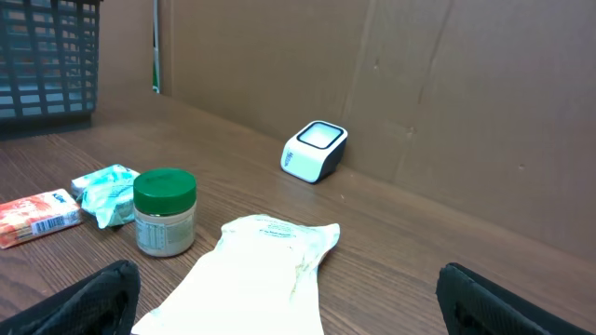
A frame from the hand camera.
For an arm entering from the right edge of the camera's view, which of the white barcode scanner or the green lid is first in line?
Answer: the white barcode scanner
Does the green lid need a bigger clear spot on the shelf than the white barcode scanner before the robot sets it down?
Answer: no
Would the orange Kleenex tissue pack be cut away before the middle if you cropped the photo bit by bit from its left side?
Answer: yes
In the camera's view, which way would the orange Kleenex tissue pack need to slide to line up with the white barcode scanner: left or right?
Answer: right
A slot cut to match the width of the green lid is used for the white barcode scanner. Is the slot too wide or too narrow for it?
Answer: too narrow
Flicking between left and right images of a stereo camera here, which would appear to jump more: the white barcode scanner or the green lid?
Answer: the green lid
